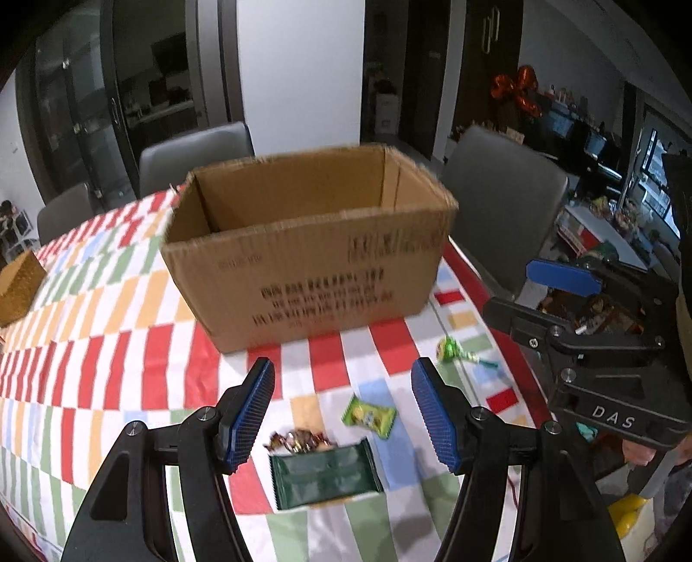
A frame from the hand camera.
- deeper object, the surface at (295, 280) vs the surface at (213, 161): the surface at (213, 161)
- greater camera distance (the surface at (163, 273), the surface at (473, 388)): the surface at (163, 273)
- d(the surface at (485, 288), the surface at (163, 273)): 48.2 cm
